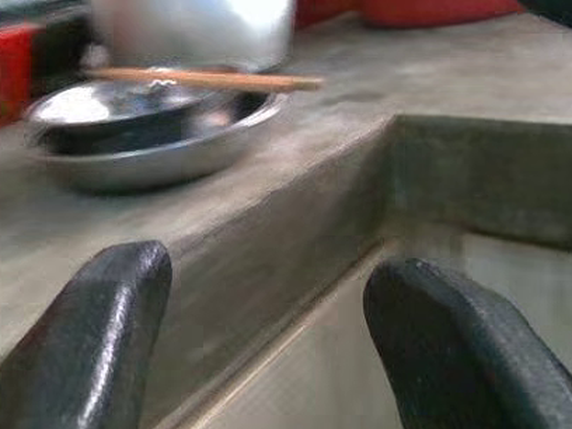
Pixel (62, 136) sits 30.5 centimeters from the camera.
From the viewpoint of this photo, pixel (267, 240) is 29.8 centimeters away.
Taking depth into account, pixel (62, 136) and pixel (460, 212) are 25.2 centimeters apart.
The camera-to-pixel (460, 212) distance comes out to 38.2 centimeters.
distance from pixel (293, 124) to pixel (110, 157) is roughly 15.0 centimeters
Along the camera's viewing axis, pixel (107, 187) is 30.6 centimeters out.
